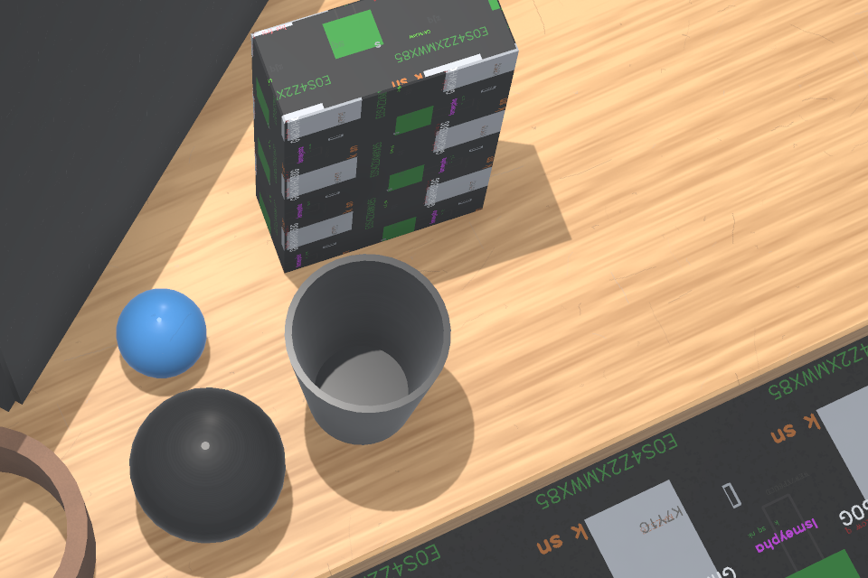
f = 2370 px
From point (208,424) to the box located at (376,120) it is 6 in.
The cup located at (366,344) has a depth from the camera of 42 in.
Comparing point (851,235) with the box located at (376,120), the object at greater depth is point (851,235).
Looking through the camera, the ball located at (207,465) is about 39 in away.
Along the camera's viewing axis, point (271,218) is 42 in out.
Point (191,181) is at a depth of 43 in.
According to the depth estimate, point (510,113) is 44 in from the camera.
